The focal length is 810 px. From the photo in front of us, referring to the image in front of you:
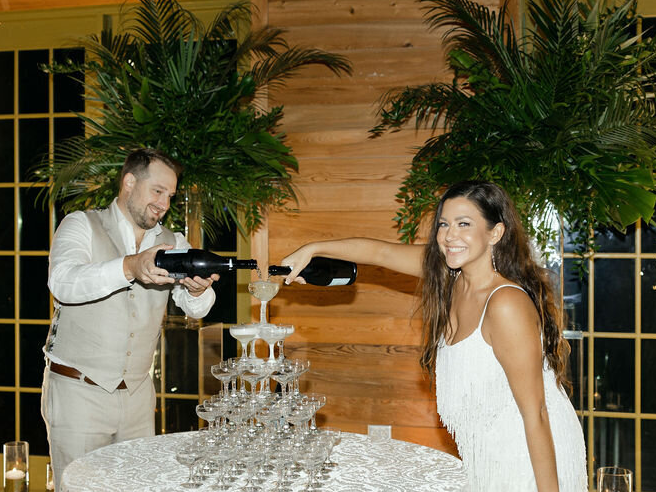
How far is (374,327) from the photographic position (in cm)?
420

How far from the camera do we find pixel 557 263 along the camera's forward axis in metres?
3.52

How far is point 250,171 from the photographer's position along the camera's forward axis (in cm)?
379

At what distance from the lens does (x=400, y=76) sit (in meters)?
4.15

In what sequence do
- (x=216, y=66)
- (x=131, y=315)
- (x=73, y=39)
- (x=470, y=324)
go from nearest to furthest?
(x=470, y=324) < (x=131, y=315) < (x=216, y=66) < (x=73, y=39)

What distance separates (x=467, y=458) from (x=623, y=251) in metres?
2.34

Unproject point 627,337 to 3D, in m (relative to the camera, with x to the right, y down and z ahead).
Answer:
(1.59, 0.49, 4.27)

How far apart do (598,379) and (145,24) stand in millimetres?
3005

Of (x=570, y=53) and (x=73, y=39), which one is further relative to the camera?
(x=73, y=39)

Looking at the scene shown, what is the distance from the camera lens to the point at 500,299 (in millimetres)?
2186

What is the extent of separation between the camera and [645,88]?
4346 millimetres

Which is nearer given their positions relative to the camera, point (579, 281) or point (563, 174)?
point (563, 174)

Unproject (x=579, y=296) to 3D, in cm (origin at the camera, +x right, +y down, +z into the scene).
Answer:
(135, 27, 431)

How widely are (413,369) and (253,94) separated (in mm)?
1629

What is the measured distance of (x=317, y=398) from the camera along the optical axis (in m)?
2.40

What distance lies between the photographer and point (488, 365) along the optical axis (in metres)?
2.26

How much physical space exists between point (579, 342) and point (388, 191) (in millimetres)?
1208

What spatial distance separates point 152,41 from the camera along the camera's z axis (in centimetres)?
402

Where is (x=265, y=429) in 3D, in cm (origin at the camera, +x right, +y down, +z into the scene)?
(-17, 50, 221)

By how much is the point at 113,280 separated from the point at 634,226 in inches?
110

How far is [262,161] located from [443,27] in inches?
47.0

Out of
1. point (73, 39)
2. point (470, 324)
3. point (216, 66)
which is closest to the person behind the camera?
point (470, 324)

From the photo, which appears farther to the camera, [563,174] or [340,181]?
[340,181]
